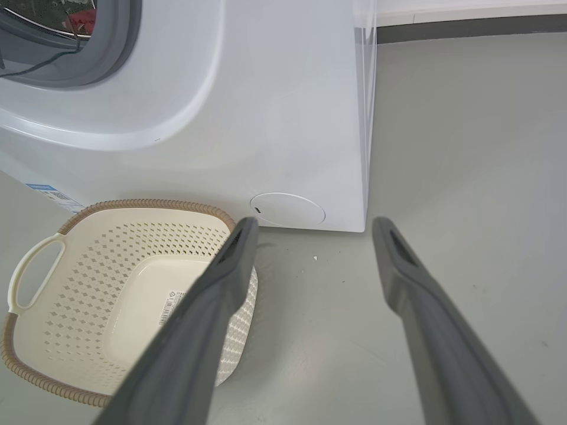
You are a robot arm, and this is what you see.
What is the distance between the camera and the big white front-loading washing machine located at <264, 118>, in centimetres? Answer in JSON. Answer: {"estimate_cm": 28.1}
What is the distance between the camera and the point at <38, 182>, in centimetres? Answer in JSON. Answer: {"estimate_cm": 53.1}
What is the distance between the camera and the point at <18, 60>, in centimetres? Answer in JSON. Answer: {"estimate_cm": 31.8}
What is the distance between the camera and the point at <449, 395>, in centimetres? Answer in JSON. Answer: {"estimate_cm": 5.4}
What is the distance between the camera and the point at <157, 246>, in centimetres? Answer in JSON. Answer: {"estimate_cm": 53.5}
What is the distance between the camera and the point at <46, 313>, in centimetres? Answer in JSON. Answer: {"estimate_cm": 42.6}
